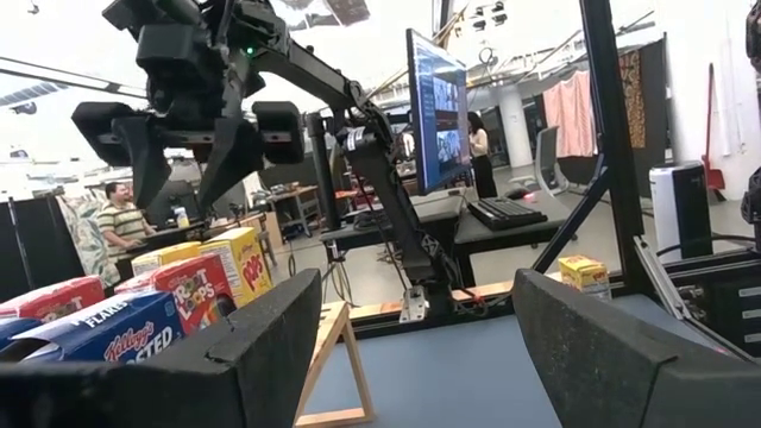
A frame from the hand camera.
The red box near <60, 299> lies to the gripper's left.
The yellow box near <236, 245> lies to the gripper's left.
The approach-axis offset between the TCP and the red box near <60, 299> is 16.4 cm.
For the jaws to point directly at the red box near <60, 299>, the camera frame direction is down.
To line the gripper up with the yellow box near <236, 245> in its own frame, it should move 17.1 cm left and 11.5 cm down.
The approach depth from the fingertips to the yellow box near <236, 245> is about 28.4 cm.
